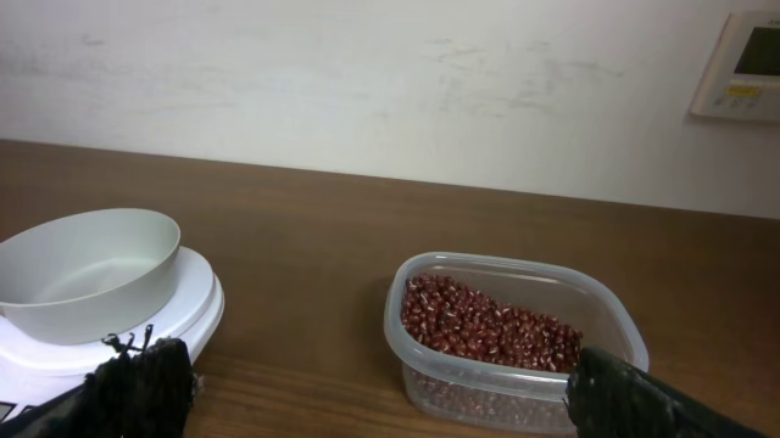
### Is the white scale at (44, 369) at a distance of less than 20 cm from the tips of the gripper fingers? Return a boolean.
False

### From this vantage point, how far off is the bowl at (88, 280)? Measure in cm. Number only.
31.4

### If you want to line up with the bowl at (88, 280), is it a left or a right move?
left

